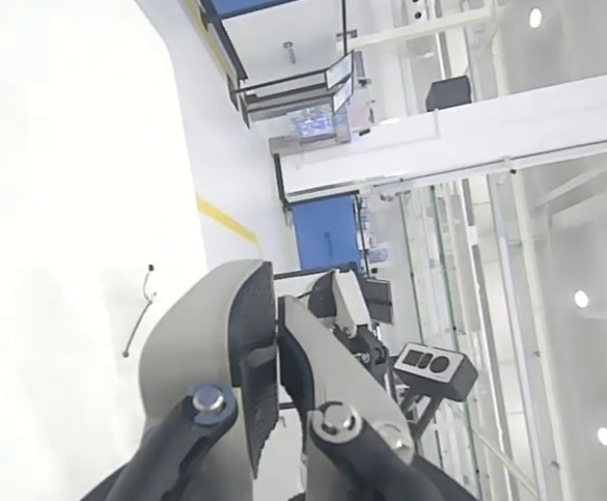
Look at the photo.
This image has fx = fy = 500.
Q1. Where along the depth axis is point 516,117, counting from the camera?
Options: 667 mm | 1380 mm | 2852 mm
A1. 2852 mm

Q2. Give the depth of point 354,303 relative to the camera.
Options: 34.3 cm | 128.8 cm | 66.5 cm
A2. 34.3 cm

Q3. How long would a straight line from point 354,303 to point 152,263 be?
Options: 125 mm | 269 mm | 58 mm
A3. 269 mm

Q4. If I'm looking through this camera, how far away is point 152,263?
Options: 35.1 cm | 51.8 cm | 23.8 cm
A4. 51.8 cm

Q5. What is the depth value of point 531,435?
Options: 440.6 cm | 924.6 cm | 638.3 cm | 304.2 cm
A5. 440.6 cm

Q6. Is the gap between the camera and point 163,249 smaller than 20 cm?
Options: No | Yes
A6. No

